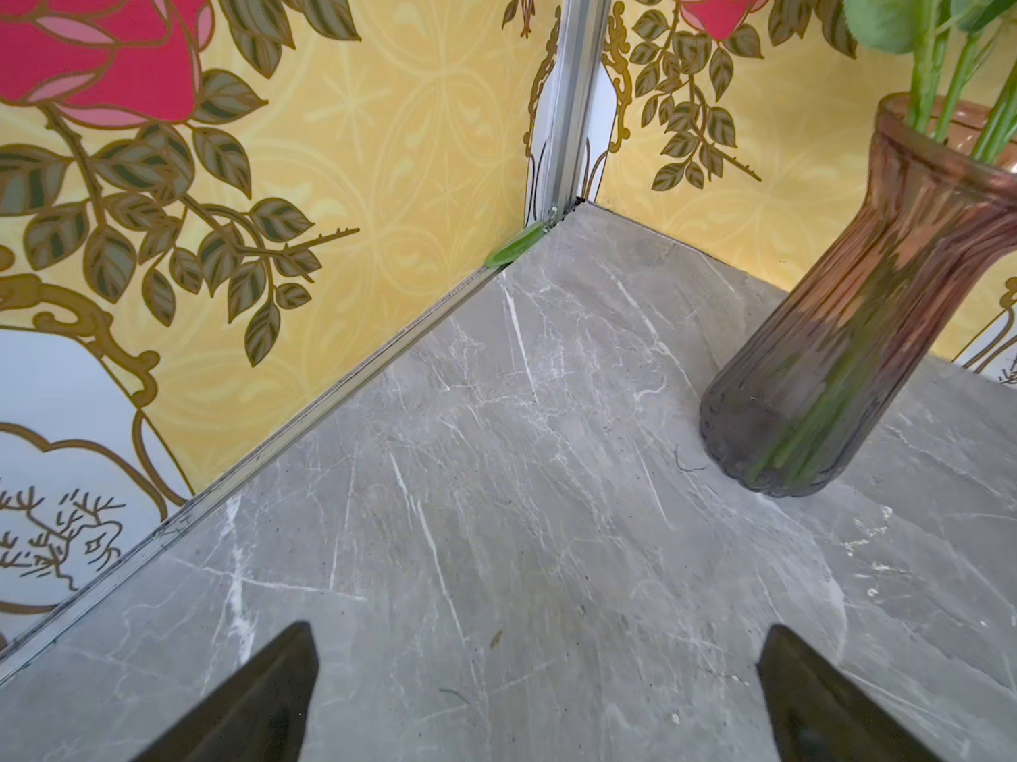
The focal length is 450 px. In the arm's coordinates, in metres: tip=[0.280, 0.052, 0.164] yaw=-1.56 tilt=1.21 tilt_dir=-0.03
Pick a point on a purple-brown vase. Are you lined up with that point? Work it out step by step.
Purple-brown vase: pixel (795, 400)
Spot straight below the gripper: (492, 751)
Error right in the image ≈ 0.169 m
Error up in the image ≈ 0.152 m
Image right, in the arm's axes = (cos(yaw), sin(yaw)) = (cos(-1.56), sin(-1.56)) = (0.011, -1.000)
Image up, in the arm's axes = (-sin(yaw), cos(yaw)) = (1.000, 0.011)
Move = error right × image right + error up × image up = 0.169 × (0.011, -1.000) + 0.152 × (1.000, 0.011) = (0.154, -0.167) m
New position = tip + move = (0.280, 0.052) + (0.154, -0.167) = (0.434, -0.115) m
Distance to move = √(0.154² + (-0.167)²) = 0.227 m
Lined up (within 0.02 m)? 0.227 ≥ 0.02, so no
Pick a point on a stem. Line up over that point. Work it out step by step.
Stem: pixel (57, 122)
Spot straight below the gripper: (492, 751)
Error right in the image ≈ -0.193 m
Error up in the image ≈ 0.170 m
Image right, in the arm's axes = (cos(yaw), sin(yaw)) = (cos(-1.56), sin(-1.56)) = (0.011, -1.000)
Image up, in the arm's axes = (-sin(yaw), cos(yaw)) = (1.000, 0.011)
Move = error right × image right + error up × image up = -0.193 × (0.011, -1.000) + 0.170 × (1.000, 0.011) = (0.168, 0.195) m
New position = tip + move = (0.280, 0.052) + (0.168, 0.195) = (0.448, 0.247) m
Distance to move = √(0.168² + 0.195²) = 0.257 m
Lined up before the move (within 0.02 m)? 0.257 ≥ 0.02, so no
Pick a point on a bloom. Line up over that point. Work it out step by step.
Bloom: pixel (97, 57)
Spot straight below the gripper: (492, 751)
Error right in the image ≈ -0.181 m
Error up in the image ≈ 0.191 m
Image right, in the arm's axes = (cos(yaw), sin(yaw)) = (cos(-1.56), sin(-1.56)) = (0.011, -1.000)
Image up, in the arm's axes = (-sin(yaw), cos(yaw)) = (1.000, 0.011)
Move = error right × image right + error up × image up = -0.181 × (0.011, -1.000) + 0.191 × (1.000, 0.011) = (0.189, 0.183) m
New position = tip + move = (0.280, 0.052) + (0.189, 0.183) = (0.469, 0.235) m
Distance to move = √(0.189² + 0.183²) = 0.263 m
Lined up before the move (within 0.02 m)? 0.263 ≥ 0.02, so no
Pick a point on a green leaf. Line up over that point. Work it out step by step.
Green leaf: pixel (57, 231)
Spot straight below the gripper: (492, 751)
Error right in the image ≈ -0.205 m
Error up in the image ≈ 0.153 m
Image right, in the arm's axes = (cos(yaw), sin(yaw)) = (cos(-1.56), sin(-1.56)) = (0.011, -1.000)
Image up, in the arm's axes = (-sin(yaw), cos(yaw)) = (1.000, 0.011)
Move = error right × image right + error up × image up = -0.205 × (0.011, -1.000) + 0.153 × (1.000, 0.011) = (0.151, 0.207) m
New position = tip + move = (0.280, 0.052) + (0.151, 0.207) = (0.431, 0.259) m
Distance to move = √(0.151² + 0.207²) = 0.256 m
Lined up before the move (within 0.02 m)? 0.256 ≥ 0.02, so no
